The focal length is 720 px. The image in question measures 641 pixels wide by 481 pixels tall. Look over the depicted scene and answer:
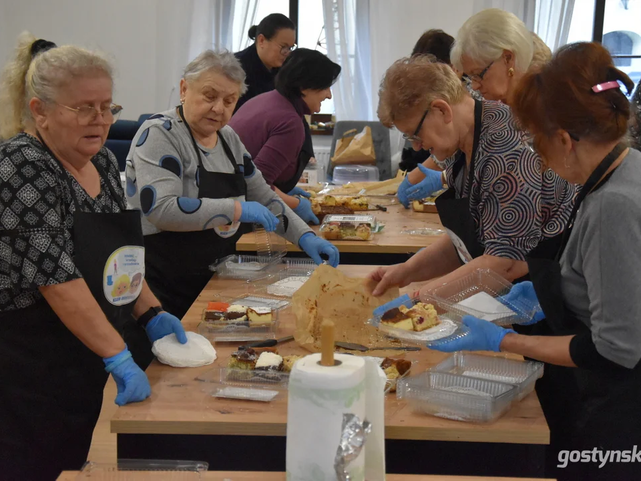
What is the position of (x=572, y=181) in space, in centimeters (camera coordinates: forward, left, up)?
(164, -58, 14)

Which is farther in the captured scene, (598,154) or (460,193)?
(460,193)

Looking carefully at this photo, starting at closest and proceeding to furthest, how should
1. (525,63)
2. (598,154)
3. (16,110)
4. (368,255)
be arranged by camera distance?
1. (598,154)
2. (16,110)
3. (525,63)
4. (368,255)

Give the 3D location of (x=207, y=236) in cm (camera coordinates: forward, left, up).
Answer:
(287, 45, 2)

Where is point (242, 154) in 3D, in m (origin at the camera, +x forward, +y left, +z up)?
(2.98, 0.33, 0.36)

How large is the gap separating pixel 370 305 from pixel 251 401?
0.68m

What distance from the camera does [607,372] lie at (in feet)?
5.43

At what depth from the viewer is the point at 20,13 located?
795cm

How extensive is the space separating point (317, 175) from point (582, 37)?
4218 mm

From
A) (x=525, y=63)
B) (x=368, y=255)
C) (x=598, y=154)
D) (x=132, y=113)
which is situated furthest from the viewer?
(x=132, y=113)

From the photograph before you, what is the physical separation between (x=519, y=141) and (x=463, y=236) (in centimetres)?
39

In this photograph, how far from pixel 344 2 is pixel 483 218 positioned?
20.0 feet

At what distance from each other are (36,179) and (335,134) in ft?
19.4

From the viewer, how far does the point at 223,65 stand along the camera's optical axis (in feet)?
8.80

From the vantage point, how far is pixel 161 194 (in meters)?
2.59

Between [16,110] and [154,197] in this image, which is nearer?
[16,110]

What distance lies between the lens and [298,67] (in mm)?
3668

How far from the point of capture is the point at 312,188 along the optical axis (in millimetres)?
5009

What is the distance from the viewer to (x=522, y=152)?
7.05ft

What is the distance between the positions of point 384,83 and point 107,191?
901 millimetres

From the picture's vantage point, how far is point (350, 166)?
6.88m

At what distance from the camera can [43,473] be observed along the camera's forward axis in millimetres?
1945
